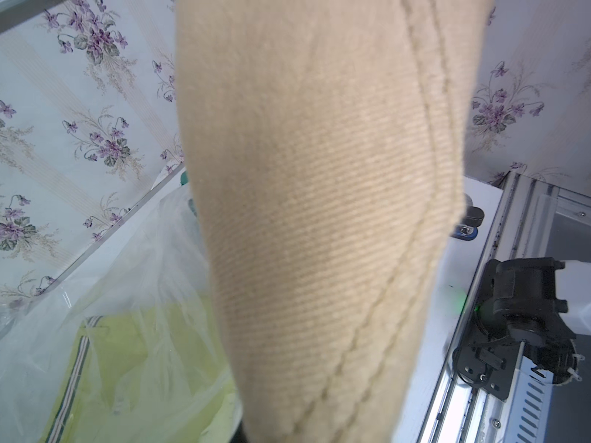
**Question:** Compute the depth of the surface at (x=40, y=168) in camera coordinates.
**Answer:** around 468 mm

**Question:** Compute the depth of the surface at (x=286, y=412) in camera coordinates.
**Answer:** around 56 mm

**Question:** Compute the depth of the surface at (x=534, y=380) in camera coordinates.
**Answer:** around 355 mm

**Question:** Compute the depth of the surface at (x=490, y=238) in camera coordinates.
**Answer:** around 470 mm

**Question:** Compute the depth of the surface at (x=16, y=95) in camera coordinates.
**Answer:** around 411 mm

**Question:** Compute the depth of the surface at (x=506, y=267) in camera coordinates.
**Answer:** around 328 mm

